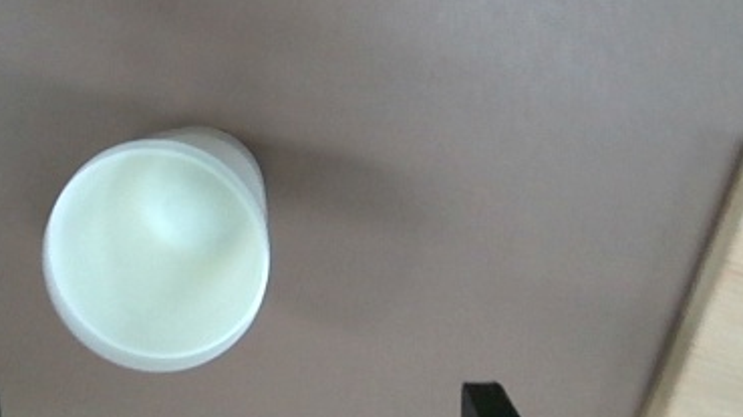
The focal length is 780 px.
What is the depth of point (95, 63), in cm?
33.1
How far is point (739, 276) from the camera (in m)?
0.310
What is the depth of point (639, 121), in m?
0.317
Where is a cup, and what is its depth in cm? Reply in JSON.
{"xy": [160, 224], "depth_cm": 33.5}
